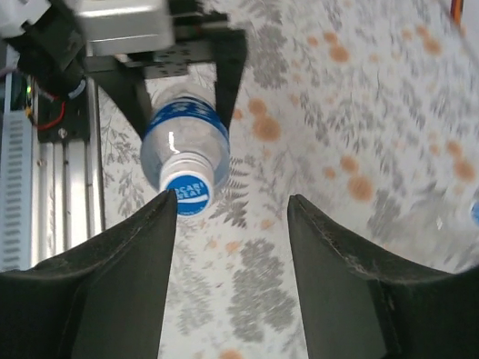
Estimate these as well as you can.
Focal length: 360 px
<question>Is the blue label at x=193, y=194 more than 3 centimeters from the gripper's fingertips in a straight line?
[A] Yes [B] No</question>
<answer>[A] Yes</answer>
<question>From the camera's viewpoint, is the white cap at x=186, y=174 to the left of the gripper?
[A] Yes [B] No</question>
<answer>[A] Yes</answer>
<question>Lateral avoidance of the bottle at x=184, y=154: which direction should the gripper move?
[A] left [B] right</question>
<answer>[B] right</answer>
